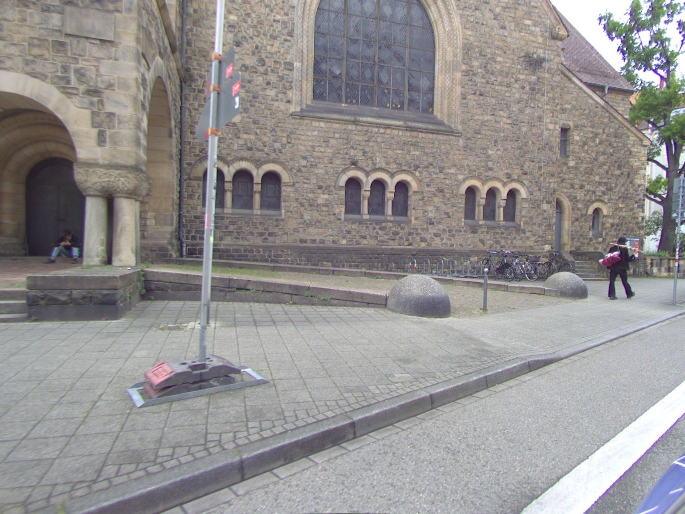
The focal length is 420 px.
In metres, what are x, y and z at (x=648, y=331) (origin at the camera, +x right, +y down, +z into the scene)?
(5.84, 1.36, 8.07)

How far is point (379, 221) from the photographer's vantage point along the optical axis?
55.5ft

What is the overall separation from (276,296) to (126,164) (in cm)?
374

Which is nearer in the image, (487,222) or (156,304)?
(156,304)

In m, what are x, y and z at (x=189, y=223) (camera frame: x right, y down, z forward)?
(-5.38, -1.14, 15.02)

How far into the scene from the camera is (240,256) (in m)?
15.4

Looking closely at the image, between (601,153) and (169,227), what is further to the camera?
(601,153)

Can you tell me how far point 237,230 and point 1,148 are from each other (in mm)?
7080

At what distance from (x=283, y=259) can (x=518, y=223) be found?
1053cm

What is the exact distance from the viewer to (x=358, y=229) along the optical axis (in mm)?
16740

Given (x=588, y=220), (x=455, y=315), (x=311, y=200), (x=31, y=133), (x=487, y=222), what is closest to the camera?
(x=455, y=315)

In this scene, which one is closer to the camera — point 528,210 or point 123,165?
point 123,165

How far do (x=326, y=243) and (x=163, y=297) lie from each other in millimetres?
8631

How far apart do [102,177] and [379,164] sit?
1094 cm

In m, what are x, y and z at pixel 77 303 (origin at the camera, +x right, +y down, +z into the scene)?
(-3.93, 0.67, 6.36)

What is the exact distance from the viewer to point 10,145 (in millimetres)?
12333

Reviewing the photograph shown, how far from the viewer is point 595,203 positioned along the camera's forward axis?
68.8ft

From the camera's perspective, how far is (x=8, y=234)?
41.1 feet

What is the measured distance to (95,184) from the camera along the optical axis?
7857 mm

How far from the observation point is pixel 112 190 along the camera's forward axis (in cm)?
800

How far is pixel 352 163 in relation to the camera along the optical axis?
1656 centimetres

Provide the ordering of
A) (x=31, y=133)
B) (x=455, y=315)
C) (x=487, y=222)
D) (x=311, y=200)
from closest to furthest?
(x=455, y=315) < (x=31, y=133) < (x=311, y=200) < (x=487, y=222)

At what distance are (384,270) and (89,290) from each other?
981cm
